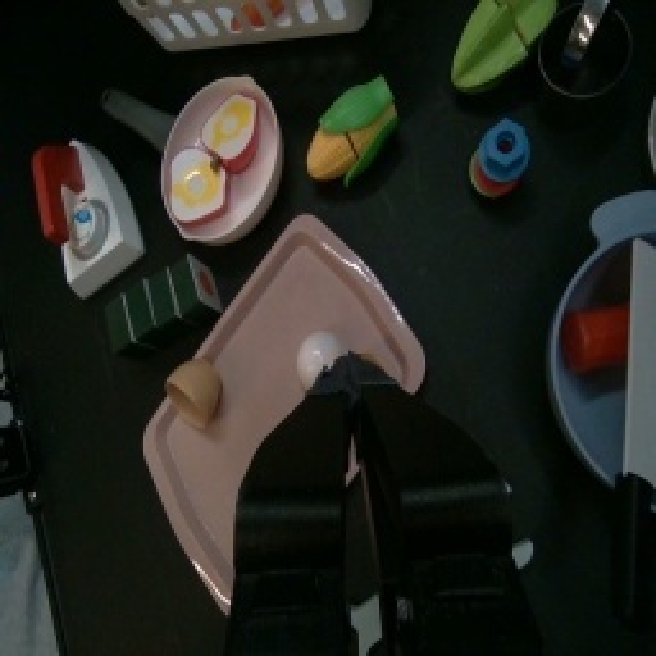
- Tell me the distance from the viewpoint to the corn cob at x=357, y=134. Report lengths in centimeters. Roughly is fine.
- 31 cm
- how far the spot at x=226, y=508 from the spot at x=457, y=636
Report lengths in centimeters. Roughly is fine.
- 29 cm
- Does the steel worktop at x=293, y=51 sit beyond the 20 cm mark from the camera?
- The camera can't see the steel worktop from here.
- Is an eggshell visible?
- Yes
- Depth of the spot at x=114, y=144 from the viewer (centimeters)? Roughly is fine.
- 45 cm
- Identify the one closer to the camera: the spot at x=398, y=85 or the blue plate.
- The blue plate
